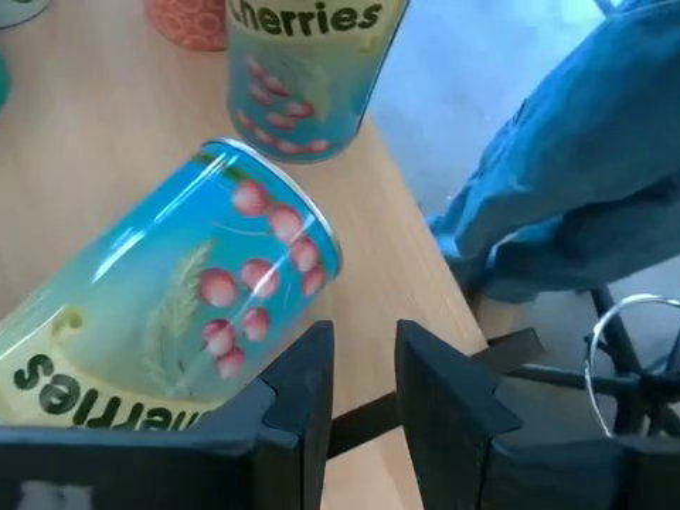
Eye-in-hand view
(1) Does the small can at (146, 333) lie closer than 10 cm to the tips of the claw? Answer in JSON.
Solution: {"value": true}
